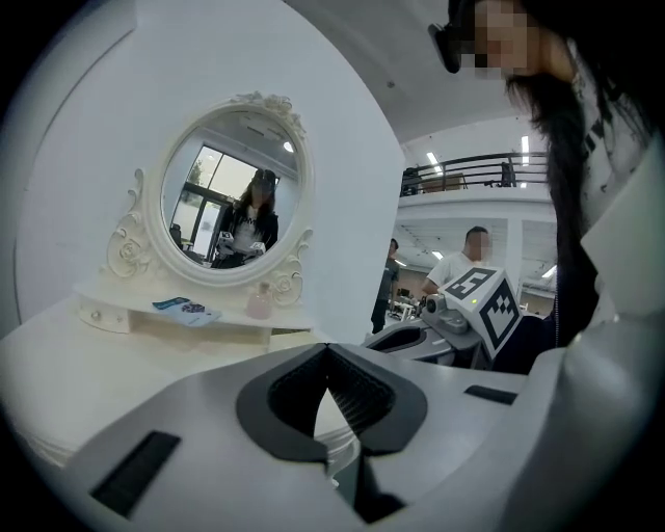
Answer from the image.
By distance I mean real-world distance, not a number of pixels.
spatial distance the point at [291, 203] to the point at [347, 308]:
22.7 in
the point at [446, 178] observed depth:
99.1 in
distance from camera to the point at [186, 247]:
14.7 in
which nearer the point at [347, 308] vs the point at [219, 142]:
the point at [219, 142]
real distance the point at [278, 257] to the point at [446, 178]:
143.3 in
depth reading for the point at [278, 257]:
20.5 in
